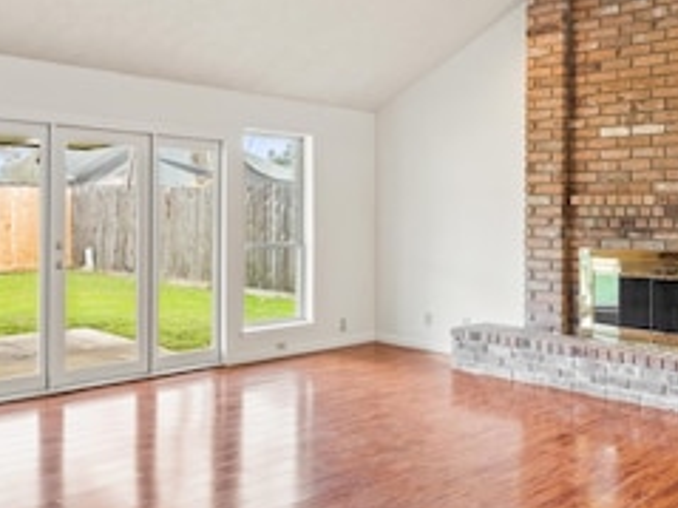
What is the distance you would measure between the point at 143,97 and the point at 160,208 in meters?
0.84

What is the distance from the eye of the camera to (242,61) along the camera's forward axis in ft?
19.4

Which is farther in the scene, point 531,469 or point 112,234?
point 112,234

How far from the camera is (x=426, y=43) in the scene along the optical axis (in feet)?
22.0

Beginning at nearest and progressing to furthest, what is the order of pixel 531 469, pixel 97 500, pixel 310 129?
pixel 97 500 < pixel 531 469 < pixel 310 129

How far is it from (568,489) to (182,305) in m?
3.31

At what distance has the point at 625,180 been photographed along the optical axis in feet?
20.2

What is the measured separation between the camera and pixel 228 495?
3.56 m

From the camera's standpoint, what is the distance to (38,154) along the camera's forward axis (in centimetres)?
515

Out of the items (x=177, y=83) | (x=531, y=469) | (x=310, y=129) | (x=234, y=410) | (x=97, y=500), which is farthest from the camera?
(x=310, y=129)

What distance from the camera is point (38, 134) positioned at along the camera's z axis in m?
5.13

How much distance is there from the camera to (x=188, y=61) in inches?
223

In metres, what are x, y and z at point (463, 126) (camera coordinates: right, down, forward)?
(1.03, -1.12, 7.04)

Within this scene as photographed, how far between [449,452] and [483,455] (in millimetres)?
170

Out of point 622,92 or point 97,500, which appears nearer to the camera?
point 97,500

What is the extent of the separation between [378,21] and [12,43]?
2708 mm

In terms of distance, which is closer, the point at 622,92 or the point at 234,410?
the point at 234,410

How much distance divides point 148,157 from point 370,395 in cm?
235

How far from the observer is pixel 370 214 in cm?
769

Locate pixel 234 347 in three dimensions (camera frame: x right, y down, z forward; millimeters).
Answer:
(-887, 746, 6426)

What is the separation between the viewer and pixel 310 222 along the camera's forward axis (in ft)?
23.4

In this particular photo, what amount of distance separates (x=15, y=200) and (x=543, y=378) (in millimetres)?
3931

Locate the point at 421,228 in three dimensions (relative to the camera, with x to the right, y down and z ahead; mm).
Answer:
(697, -250, 7403)
